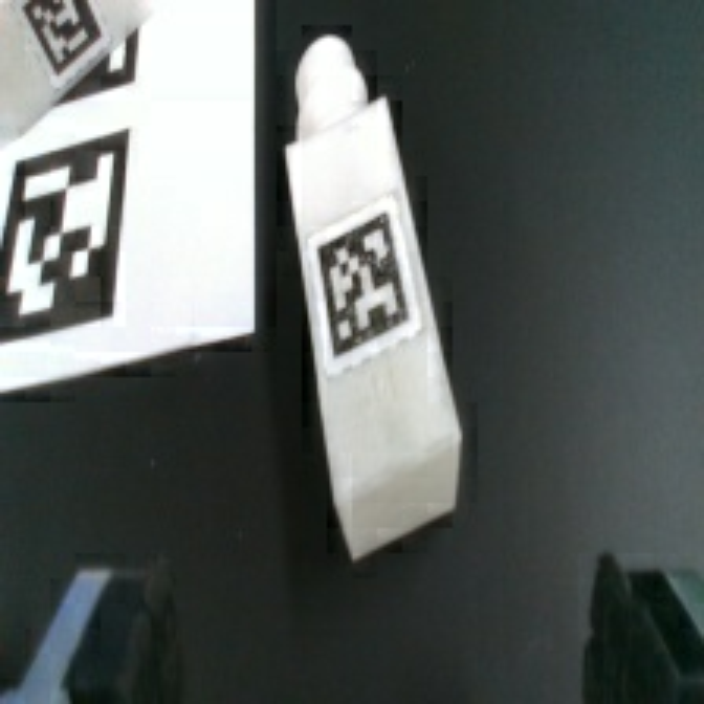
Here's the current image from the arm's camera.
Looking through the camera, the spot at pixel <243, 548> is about 14 centimetres away.
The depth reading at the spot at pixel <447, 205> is 17 centimetres.
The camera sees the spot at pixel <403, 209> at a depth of 13 centimetres.
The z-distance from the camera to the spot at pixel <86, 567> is 15 centimetres.
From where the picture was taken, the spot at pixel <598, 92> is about 17 centimetres away.
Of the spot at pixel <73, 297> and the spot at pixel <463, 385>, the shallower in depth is the spot at pixel <463, 385>.
